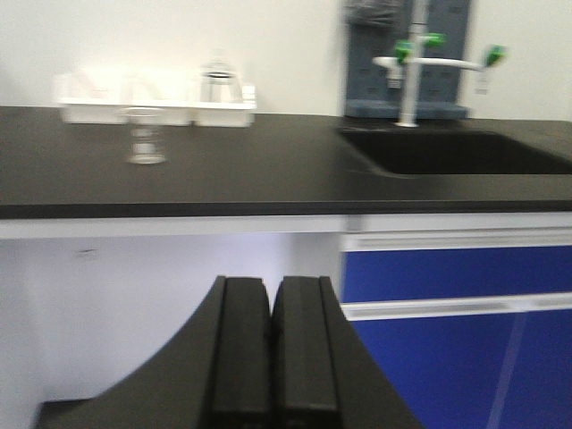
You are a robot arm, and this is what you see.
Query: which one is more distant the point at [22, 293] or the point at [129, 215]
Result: The point at [22, 293] is deeper.
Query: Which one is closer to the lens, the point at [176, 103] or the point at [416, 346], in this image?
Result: That would be the point at [416, 346].
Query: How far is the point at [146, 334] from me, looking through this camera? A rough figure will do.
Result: Around 45 in.
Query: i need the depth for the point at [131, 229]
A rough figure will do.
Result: It's 27 in away.
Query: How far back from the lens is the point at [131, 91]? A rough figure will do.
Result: It's roughly 43 in from the lens.
